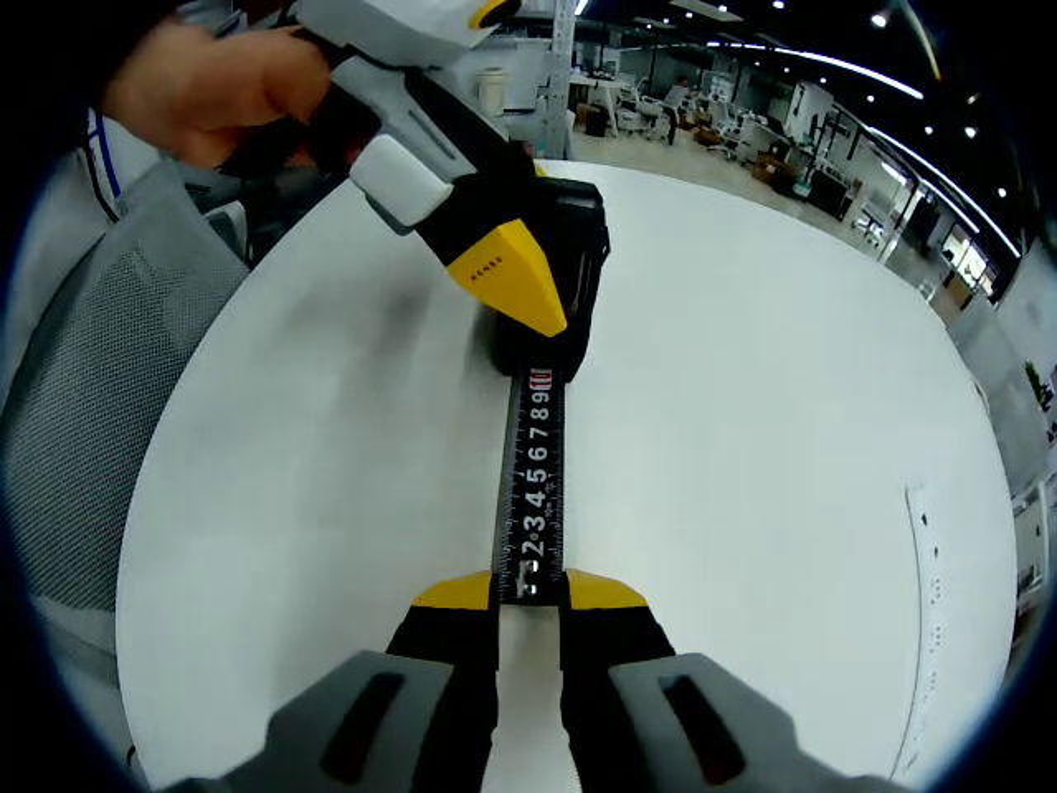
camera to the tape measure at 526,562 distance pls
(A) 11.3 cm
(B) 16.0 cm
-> (A)
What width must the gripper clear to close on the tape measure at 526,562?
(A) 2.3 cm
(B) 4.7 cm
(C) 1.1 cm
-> (A)
